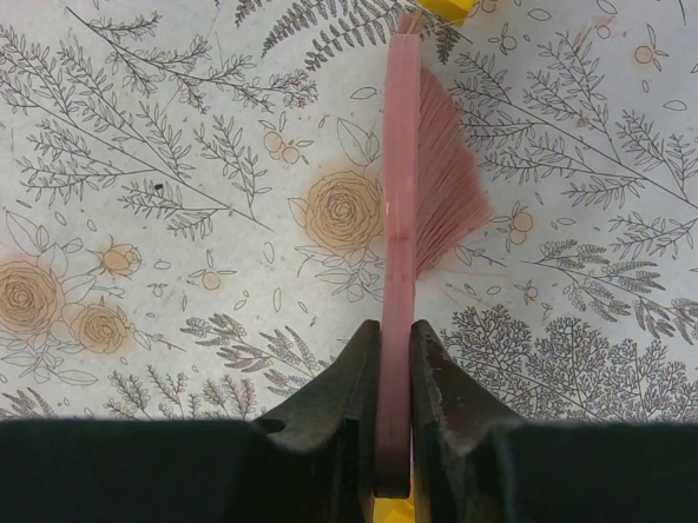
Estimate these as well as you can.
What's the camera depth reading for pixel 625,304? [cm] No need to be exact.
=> About 25 centimetres.
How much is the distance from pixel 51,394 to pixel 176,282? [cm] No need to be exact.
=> It comes to 9 centimetres.
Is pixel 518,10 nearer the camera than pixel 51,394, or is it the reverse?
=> Pixel 518,10 is the nearer one.
